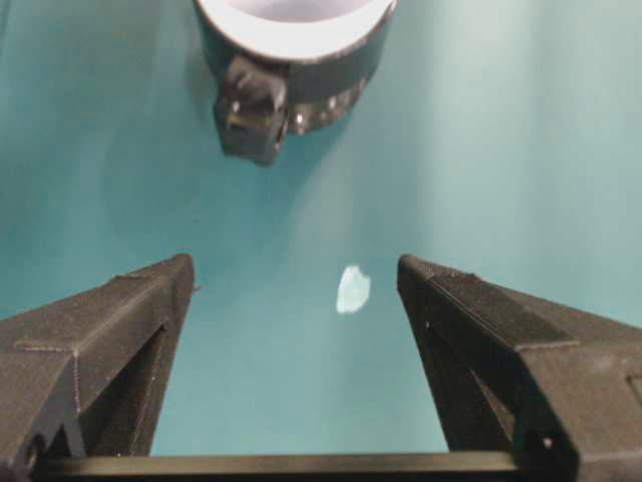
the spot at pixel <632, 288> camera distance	25.6 cm
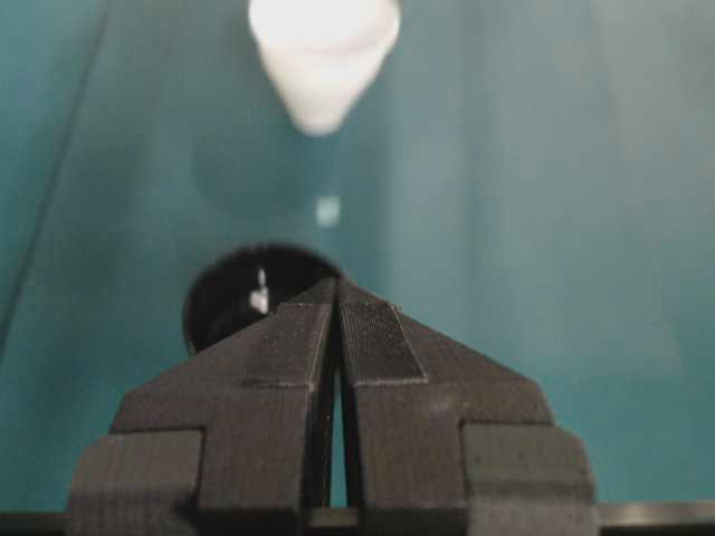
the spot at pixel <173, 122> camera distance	40.8 cm
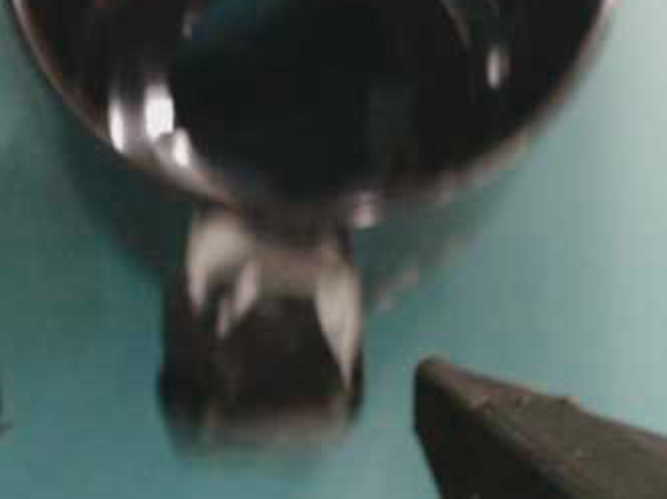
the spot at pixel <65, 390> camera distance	19.5 cm
